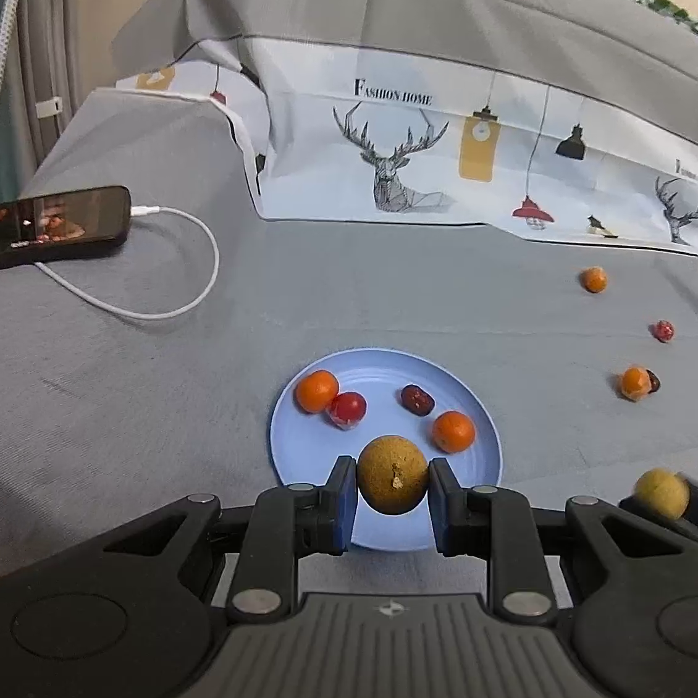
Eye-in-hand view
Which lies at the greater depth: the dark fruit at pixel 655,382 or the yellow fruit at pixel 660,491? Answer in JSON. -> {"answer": "dark fruit"}
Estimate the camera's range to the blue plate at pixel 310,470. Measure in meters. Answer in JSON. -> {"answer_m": 0.358}
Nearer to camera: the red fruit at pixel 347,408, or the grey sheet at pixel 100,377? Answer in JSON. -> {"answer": "grey sheet"}
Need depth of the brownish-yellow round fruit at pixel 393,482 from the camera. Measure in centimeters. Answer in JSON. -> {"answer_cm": 12.8}
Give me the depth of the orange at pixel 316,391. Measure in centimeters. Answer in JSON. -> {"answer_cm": 38.0}
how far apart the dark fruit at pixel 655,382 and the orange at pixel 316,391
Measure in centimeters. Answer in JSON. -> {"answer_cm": 41.2}
